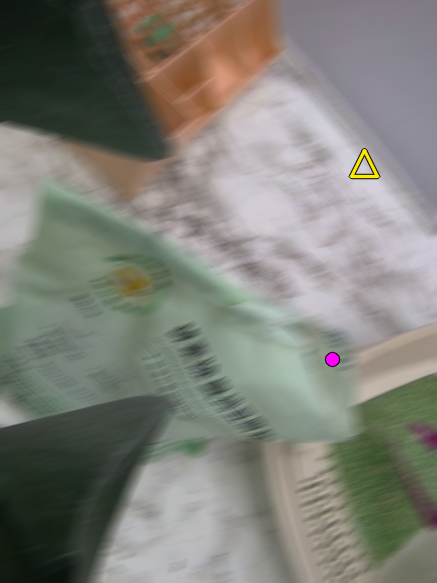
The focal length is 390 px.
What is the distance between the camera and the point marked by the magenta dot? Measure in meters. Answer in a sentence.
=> It's about 0.288 m away.
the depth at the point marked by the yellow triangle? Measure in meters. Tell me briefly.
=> Close to 0.636 m.
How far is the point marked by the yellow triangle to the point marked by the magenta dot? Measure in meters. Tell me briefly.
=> Around 0.458 m, point to point.
